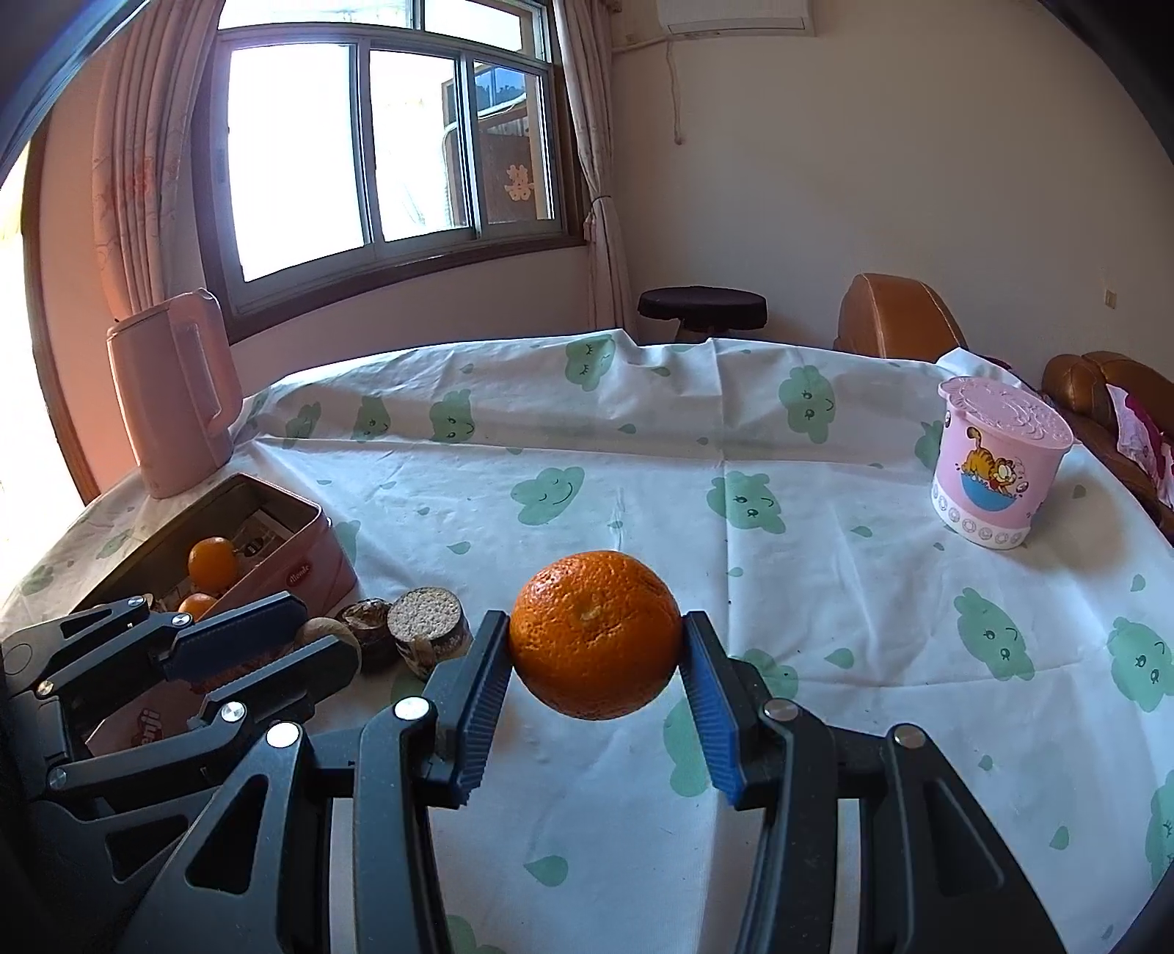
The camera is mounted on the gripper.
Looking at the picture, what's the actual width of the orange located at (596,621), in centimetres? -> around 4.3 cm
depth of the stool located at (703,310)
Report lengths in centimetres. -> around 175.0 cm
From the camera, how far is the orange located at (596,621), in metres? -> around 0.102 m
